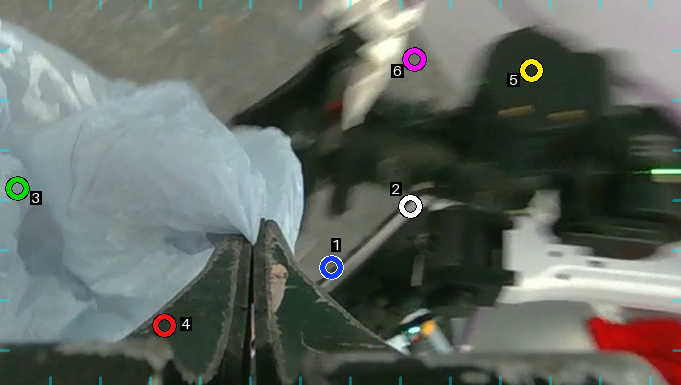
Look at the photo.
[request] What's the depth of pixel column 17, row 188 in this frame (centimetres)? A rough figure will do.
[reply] Looks like 18 cm.
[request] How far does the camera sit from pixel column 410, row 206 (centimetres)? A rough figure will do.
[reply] Looks like 67 cm.
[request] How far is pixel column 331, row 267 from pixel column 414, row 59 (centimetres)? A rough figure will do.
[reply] That's roughly 31 cm.
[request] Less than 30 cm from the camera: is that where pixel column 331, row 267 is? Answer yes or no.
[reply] No
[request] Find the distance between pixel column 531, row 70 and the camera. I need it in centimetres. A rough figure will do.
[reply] Somewhere near 29 cm.
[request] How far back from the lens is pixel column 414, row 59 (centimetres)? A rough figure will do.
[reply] Looks like 76 cm.
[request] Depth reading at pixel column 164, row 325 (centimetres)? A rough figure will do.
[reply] Somewhere near 8 cm.
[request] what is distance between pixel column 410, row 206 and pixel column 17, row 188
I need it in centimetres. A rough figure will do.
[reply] Approximately 53 cm.
